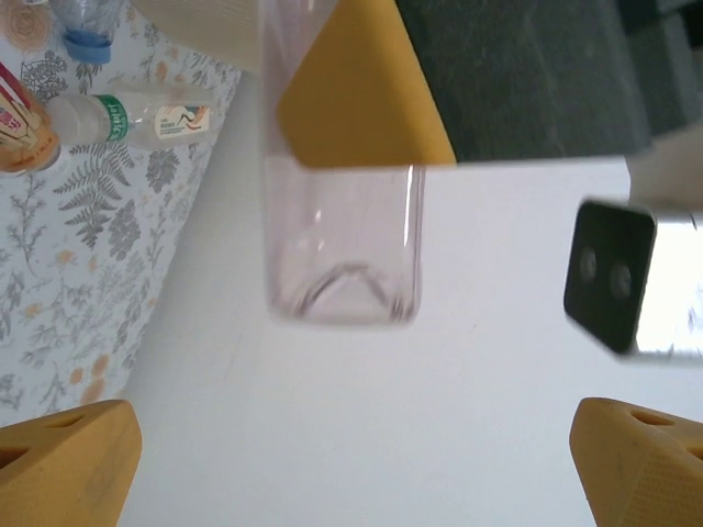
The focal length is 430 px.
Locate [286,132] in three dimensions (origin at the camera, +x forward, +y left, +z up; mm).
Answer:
(97, 15, 29)

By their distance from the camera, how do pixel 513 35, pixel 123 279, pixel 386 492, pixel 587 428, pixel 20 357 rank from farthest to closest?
1. pixel 386 492
2. pixel 123 279
3. pixel 20 357
4. pixel 587 428
5. pixel 513 35

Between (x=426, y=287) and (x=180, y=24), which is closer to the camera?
(x=180, y=24)

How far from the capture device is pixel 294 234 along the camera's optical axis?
0.107m

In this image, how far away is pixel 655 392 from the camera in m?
0.619

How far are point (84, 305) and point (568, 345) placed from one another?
643mm

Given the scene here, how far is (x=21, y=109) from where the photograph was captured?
277 millimetres

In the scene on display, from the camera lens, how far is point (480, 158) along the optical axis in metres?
0.074

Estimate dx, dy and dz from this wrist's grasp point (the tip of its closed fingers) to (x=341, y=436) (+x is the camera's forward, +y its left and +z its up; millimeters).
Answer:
(561, 18, -230)

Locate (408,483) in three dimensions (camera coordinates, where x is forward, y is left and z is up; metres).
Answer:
(0.641, -0.083, -0.330)

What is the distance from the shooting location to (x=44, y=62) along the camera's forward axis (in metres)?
0.343

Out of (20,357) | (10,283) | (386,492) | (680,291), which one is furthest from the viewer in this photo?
(386,492)

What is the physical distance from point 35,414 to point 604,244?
0.568 m

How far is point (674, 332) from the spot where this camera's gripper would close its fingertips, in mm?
94

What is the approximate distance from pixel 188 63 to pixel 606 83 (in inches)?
21.54

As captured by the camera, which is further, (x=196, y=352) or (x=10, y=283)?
(x=196, y=352)

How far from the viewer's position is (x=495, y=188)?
2.172 feet

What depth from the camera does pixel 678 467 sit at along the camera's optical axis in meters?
0.065

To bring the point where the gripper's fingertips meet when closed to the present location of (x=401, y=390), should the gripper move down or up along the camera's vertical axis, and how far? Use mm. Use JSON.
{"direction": "down", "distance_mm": 159}

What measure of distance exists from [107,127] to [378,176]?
0.361 m

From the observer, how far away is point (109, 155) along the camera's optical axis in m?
0.443

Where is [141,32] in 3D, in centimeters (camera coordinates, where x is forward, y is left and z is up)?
(42.7, 21.1, 23.0)

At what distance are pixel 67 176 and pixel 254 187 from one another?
0.313 m

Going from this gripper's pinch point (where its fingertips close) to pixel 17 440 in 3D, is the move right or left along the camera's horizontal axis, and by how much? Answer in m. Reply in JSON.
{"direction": "left", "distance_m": 0.057}

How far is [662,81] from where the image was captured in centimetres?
7.5

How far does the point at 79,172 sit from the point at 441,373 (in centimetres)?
52.6

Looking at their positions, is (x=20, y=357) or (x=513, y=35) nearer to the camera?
(x=513, y=35)
